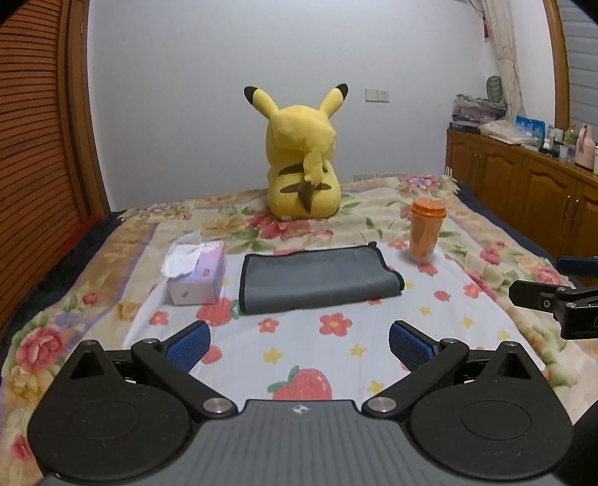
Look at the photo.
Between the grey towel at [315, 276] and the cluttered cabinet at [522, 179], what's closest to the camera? The grey towel.
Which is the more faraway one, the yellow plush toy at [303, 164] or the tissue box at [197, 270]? The yellow plush toy.
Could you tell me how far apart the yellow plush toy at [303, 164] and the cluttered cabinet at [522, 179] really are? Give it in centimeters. 124.9 cm.
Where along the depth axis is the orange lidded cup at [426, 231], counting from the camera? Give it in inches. 21.5 in.
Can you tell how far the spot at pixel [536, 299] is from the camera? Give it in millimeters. 138 mm.
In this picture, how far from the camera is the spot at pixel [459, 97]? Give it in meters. 1.501 m.
